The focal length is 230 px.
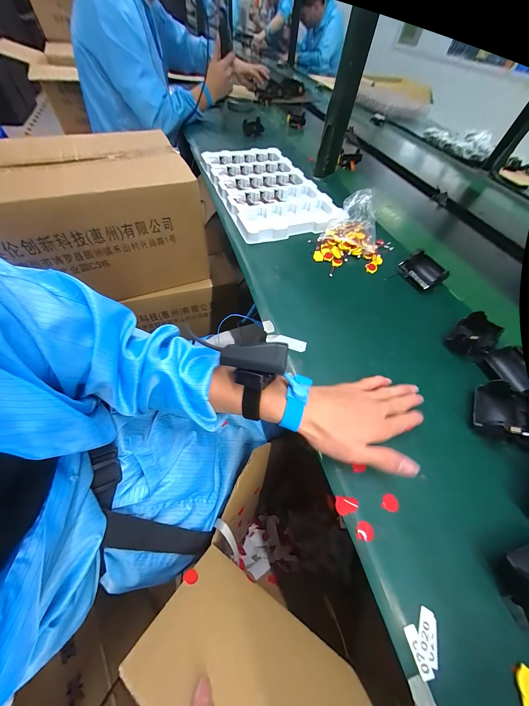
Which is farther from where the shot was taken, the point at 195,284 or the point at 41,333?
the point at 195,284

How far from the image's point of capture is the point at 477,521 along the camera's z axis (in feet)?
0.797

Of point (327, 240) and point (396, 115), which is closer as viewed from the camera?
point (327, 240)

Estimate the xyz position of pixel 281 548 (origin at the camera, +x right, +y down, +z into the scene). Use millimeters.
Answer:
(42, 475, 567)

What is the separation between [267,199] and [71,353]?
1.821 feet

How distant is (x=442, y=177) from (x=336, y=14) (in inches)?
49.31

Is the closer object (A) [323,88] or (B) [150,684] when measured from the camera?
(B) [150,684]

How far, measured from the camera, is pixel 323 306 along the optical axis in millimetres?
392

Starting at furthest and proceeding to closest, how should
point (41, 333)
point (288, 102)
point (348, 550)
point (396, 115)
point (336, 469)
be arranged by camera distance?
1. point (288, 102)
2. point (396, 115)
3. point (348, 550)
4. point (336, 469)
5. point (41, 333)

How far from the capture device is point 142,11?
2.774 feet

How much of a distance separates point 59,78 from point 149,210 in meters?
1.344

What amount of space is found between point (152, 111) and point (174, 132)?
0.111 meters

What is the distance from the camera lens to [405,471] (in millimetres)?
232

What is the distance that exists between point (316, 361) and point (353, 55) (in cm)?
56.6

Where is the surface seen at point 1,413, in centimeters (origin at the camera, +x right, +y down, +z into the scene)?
(-18.1, 4.2, 16.1)

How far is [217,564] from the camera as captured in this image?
0.309m

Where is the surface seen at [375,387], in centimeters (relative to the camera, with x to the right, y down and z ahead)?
(14.3, 4.5, 30.1)

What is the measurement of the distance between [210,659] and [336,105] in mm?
899

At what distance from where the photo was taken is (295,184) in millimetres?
593

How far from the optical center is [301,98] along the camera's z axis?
1085 millimetres

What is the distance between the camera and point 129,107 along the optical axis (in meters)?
0.900

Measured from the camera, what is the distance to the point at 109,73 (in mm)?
845

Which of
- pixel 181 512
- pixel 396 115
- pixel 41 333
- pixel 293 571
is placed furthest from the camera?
pixel 396 115
